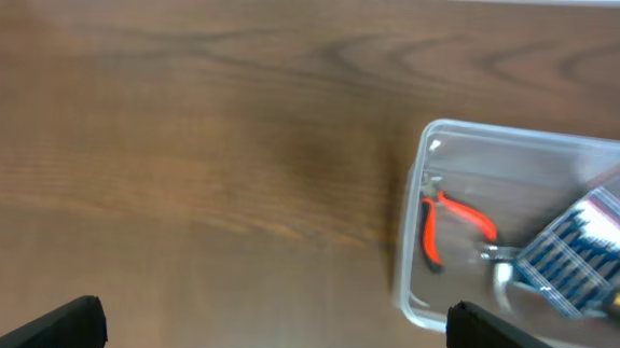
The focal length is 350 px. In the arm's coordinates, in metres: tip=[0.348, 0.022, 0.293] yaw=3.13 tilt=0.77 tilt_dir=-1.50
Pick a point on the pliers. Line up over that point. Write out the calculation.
Pliers: at (434, 197)
Spot straight below the gripper: (297, 308)
Offset right in the picture ≈ 0.155 m
Offset up in the picture ≈ 0.121 m
Picture right, in the arm's axes = (cos(yaw), sin(yaw)) = (cos(3.13), sin(3.13)) = (-1.000, 0.012)
Picture up, in the arm's axes = (-sin(yaw), cos(yaw)) = (-0.012, -1.000)
Move = offset right · picture right + offset up · picture up = 0.155 · (-1.000, 0.012) + 0.121 · (-0.012, -1.000) = (-0.156, -0.119) m
New position = tip + move = (0.348, 0.022) + (-0.156, -0.119) = (0.192, -0.097) m
Distance to move = √((-0.156)² + (-0.119)²) = 0.196 m
Already lined up (within 0.02 m)? 0.196 ≥ 0.02, so no
